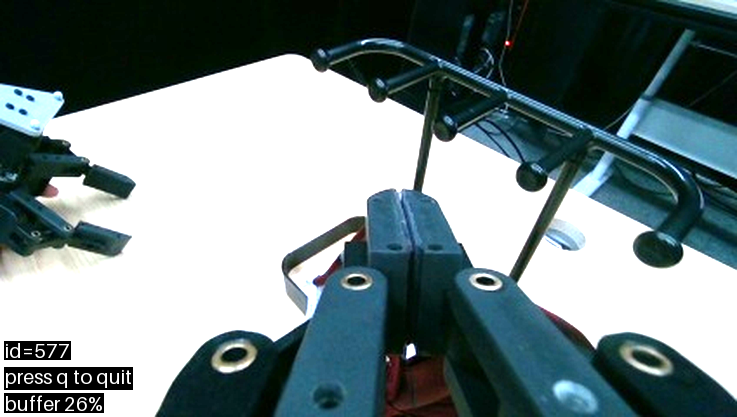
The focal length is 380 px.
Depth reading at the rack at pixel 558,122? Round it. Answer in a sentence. The rack at pixel 558,122 sits 18 cm from the camera.
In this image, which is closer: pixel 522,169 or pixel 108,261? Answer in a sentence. From the camera's viewpoint, the closer of pixel 522,169 and pixel 108,261 is pixel 522,169.
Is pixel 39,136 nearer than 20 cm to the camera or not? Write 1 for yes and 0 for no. 0
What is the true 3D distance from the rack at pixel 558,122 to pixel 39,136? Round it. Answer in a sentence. In the real scene, the rack at pixel 558,122 and pixel 39,136 are separated by 35 cm, point to point.
